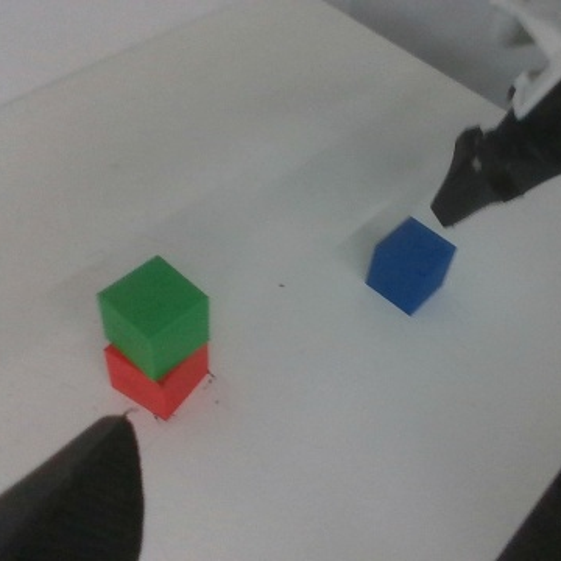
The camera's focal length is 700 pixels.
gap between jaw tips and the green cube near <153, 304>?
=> Around 337 mm, I'd say.
